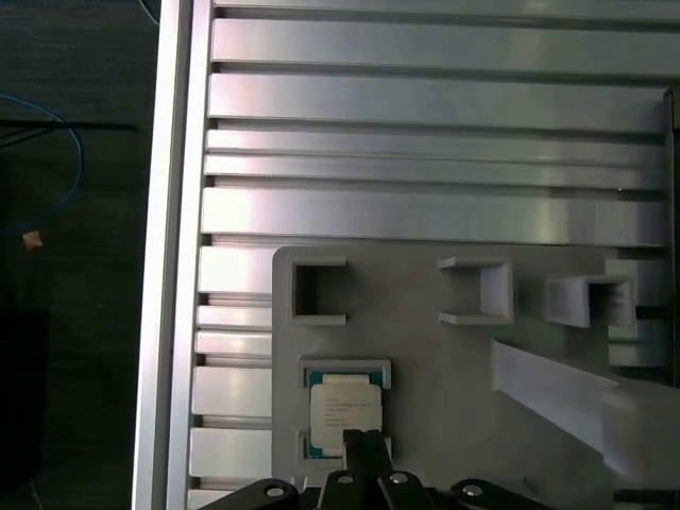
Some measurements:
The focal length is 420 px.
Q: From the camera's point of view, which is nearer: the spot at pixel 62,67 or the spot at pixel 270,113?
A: The spot at pixel 270,113
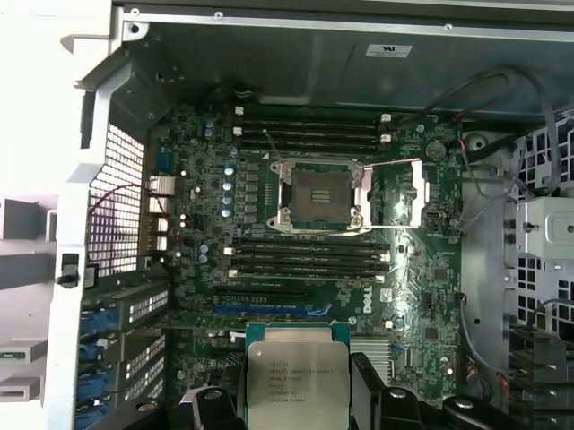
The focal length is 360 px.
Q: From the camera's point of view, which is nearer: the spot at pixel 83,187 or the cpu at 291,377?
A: The cpu at 291,377
